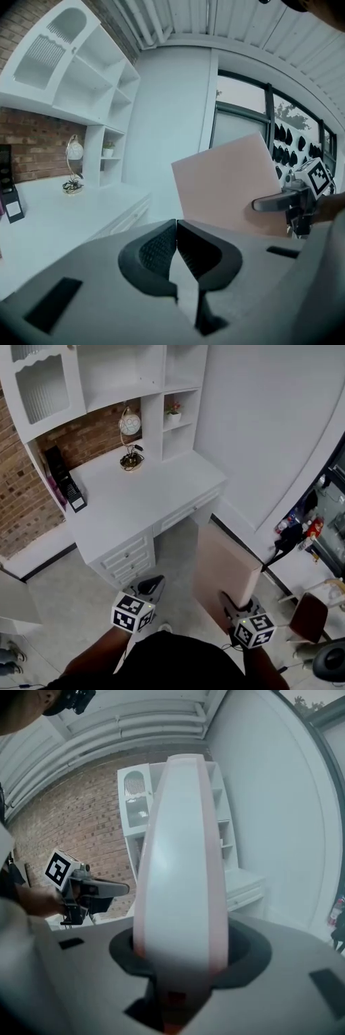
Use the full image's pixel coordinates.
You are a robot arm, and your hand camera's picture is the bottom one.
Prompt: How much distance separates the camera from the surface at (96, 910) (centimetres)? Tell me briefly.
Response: Maybe 23.8 cm.

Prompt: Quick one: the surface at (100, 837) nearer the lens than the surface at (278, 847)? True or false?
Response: false

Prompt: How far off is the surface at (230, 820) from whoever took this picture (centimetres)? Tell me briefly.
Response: 89.2 cm, roughly.

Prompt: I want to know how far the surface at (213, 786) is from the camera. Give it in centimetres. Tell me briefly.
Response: Maybe 98.9 cm.

